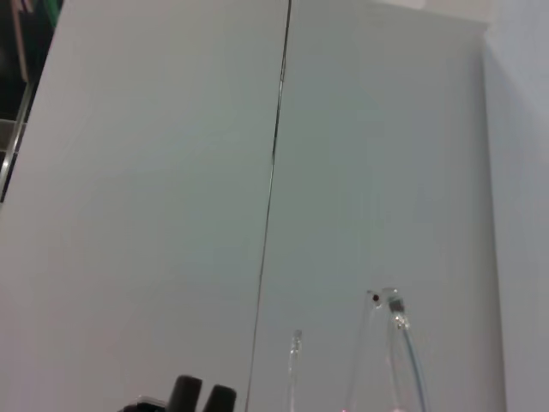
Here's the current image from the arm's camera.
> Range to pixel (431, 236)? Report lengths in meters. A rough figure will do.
0.89
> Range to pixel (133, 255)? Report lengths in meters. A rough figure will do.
0.81
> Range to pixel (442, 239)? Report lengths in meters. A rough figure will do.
0.89
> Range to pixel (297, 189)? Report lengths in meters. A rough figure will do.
0.89
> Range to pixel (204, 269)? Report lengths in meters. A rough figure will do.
0.81
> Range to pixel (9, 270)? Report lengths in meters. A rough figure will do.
0.77
